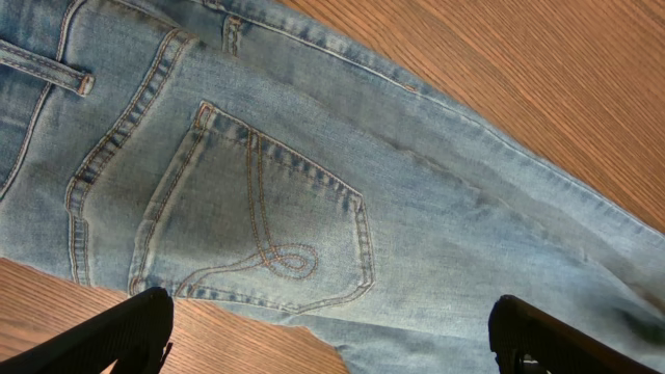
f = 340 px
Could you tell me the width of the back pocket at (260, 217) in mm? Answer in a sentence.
I'd say 172 mm.
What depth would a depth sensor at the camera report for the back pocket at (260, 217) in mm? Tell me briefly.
About 265 mm from the camera.
